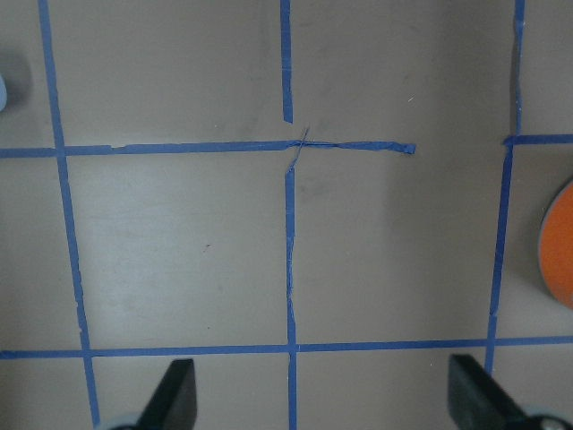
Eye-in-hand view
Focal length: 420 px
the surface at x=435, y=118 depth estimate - 0.444 m
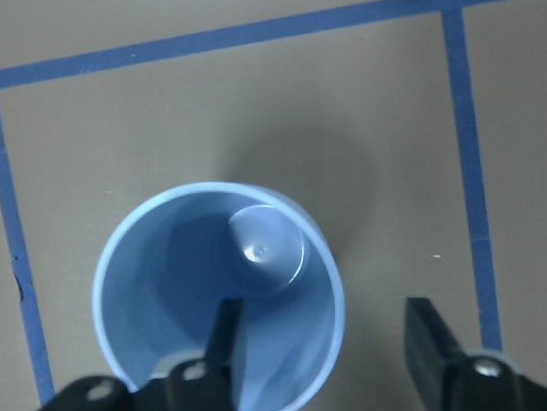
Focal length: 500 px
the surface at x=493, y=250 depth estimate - 0.242 m
